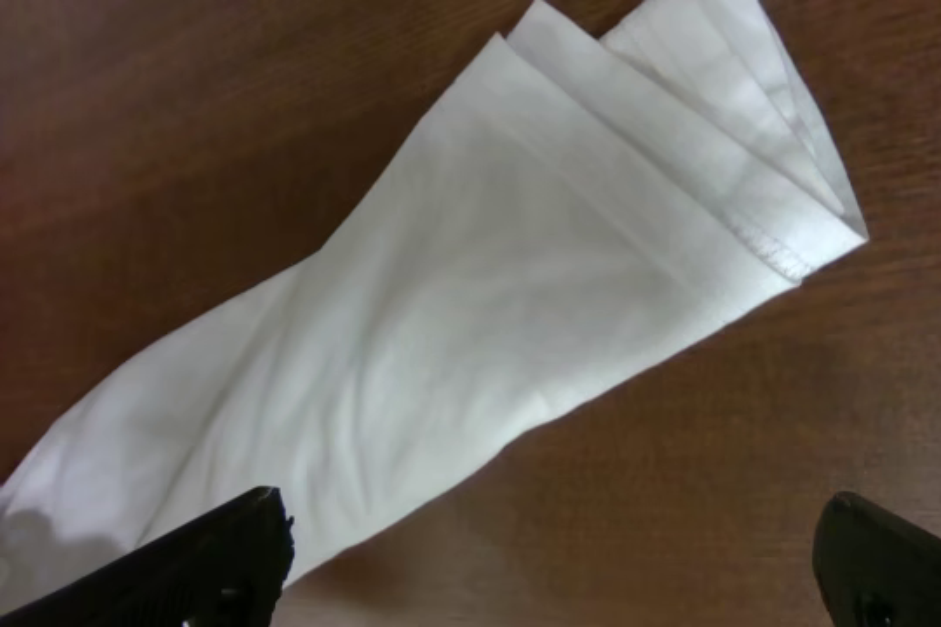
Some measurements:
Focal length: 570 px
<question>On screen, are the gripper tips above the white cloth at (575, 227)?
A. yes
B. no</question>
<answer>B</answer>
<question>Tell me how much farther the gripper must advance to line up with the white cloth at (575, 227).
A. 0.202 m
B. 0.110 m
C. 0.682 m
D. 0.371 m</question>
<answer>B</answer>
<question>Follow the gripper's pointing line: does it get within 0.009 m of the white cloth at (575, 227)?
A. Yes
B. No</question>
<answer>B</answer>
